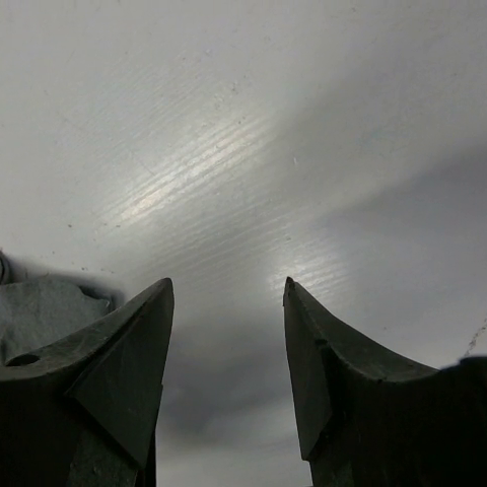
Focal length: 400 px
<question>Relative to the gripper, how far over to the left or right is the dark grey mid-length fabric sock @ 8,319?</question>
<answer>left by 0.178 m</answer>
<question>How far in the gripper's pointing direction does the dark grey mid-length fabric sock @ 8,319 lie beyond the fingertips?</question>
<answer>approximately 0.069 m</answer>
